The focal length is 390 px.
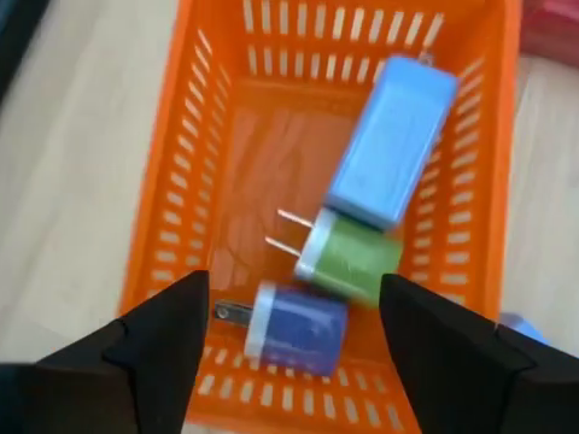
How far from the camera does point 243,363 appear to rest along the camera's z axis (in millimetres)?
151

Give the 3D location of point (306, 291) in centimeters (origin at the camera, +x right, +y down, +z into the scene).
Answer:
(0.7, 3.2, 17.1)

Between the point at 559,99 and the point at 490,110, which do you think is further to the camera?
the point at 559,99

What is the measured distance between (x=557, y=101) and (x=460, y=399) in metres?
0.17

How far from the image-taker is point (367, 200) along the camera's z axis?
0.13 metres

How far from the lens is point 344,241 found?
0.473 feet

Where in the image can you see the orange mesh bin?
[183, 181]

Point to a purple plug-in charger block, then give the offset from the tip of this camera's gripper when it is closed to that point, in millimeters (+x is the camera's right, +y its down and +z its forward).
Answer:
[304,332], offset (4, 22, 33)

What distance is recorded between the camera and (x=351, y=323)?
0.558 feet

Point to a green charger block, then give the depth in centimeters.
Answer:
(352, 252), 14.4 centimeters

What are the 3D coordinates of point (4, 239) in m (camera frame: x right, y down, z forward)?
(-0.140, 0.011, 0.179)

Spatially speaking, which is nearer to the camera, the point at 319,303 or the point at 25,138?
the point at 319,303

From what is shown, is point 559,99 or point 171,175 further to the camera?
point 559,99

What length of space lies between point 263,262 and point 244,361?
0.04 m

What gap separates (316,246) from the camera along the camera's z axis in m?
0.14

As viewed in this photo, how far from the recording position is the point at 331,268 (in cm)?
14.5

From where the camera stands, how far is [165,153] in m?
0.13

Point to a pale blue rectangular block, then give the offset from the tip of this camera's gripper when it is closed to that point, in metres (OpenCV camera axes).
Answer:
[387, 142], offset (0.032, -0.045, 0.026)

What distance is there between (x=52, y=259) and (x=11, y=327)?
3.7 cm

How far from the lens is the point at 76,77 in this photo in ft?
0.63
